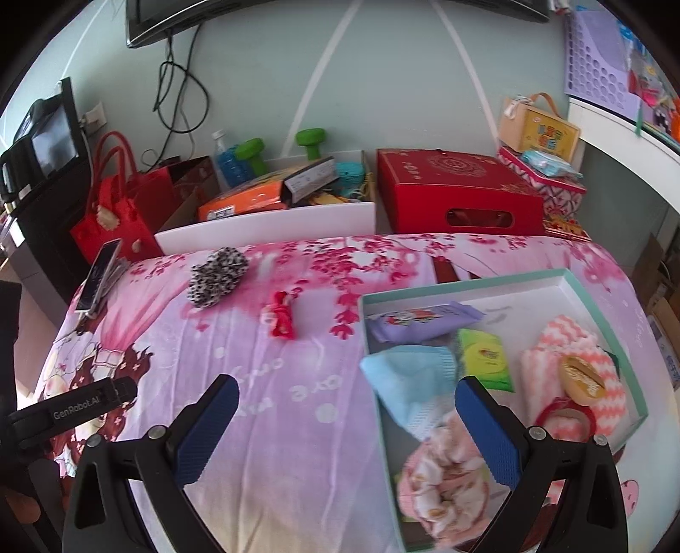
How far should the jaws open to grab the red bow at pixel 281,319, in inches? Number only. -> 1.3
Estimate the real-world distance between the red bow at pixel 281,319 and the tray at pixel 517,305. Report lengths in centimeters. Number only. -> 27.4
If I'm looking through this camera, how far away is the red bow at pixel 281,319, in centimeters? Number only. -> 26.1
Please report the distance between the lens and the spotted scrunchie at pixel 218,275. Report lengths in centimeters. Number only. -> 30.6
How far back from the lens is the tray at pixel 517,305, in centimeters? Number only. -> 26.7
